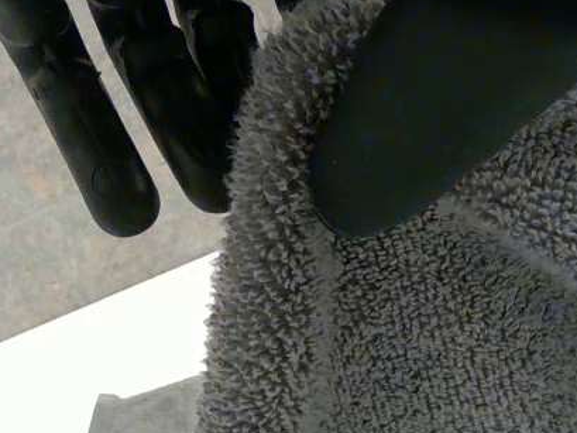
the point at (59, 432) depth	0.432m.
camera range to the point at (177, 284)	0.617m.
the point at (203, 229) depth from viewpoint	0.663m.
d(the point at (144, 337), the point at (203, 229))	0.171m.
